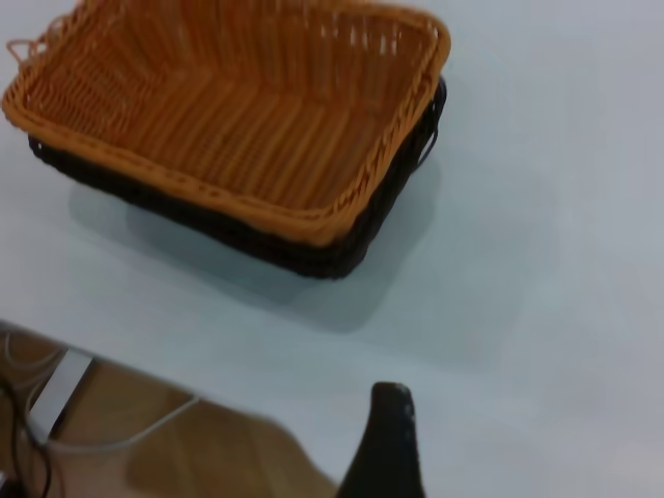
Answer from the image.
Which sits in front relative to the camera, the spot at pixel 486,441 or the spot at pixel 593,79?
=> the spot at pixel 486,441
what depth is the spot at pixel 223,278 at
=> 54.1cm
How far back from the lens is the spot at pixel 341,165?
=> 51.7cm
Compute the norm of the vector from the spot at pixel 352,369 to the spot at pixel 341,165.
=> 16.5cm
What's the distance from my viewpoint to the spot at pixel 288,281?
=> 53.6cm
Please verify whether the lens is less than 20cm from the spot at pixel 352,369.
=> no
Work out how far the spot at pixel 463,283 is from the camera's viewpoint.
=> 52.3cm
